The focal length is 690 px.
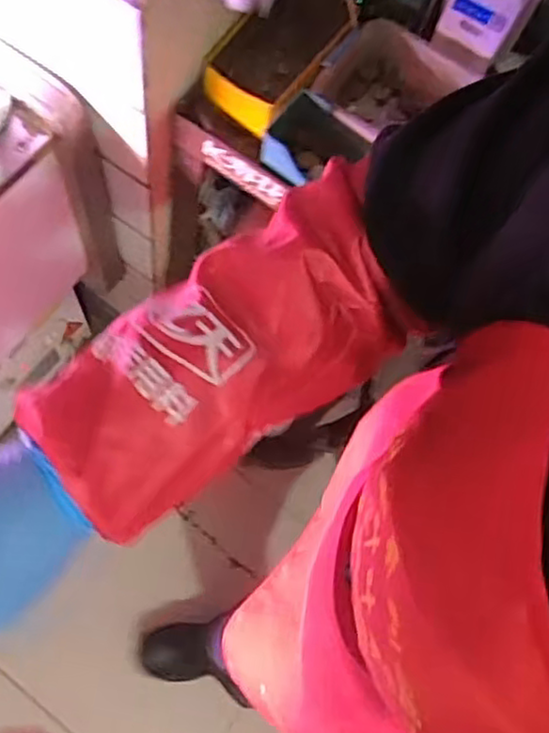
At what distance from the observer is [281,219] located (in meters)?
0.376

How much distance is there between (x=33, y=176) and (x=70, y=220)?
0.151 meters

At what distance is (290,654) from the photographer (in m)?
0.735

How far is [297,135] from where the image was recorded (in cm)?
73.4

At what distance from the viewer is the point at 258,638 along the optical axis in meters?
0.784

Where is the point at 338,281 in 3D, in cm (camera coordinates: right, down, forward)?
(3.2, -4.5, 36.9)

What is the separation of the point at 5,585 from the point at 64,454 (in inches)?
2.68

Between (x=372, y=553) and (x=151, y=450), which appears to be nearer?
(x=151, y=450)

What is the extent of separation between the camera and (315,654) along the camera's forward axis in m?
0.618

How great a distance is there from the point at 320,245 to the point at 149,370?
0.110 m

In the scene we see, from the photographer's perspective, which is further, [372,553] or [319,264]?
[372,553]

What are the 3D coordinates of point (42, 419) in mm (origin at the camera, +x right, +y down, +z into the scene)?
(-111, 24, 317)

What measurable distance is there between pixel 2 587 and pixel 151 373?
4.81 inches

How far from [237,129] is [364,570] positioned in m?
0.492

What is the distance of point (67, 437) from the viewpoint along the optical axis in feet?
1.035

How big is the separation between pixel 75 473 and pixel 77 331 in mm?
1141

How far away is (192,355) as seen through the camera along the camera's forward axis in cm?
34.6

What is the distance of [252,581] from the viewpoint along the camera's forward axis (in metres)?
1.406

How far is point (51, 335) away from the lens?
1315 mm

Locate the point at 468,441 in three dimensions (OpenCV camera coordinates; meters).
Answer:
(0.085, 0.033, 0.324)
